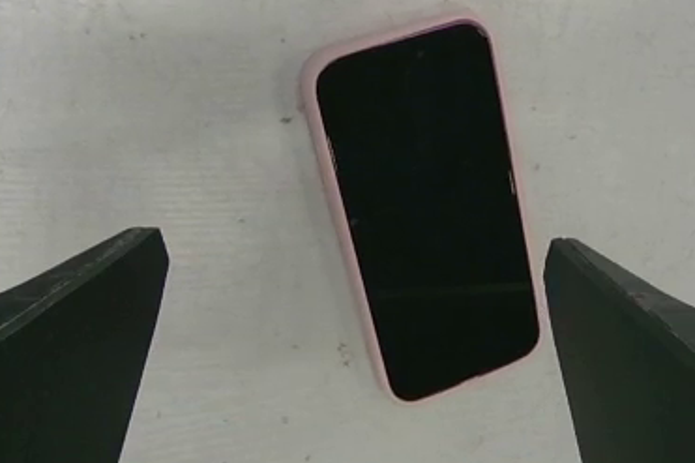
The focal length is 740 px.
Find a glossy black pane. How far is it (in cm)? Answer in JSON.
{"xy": [411, 105], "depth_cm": 27.3}
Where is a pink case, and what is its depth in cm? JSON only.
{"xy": [332, 53], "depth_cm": 26.4}
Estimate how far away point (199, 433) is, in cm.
28.5
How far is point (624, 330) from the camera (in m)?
0.104
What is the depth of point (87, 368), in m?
0.113
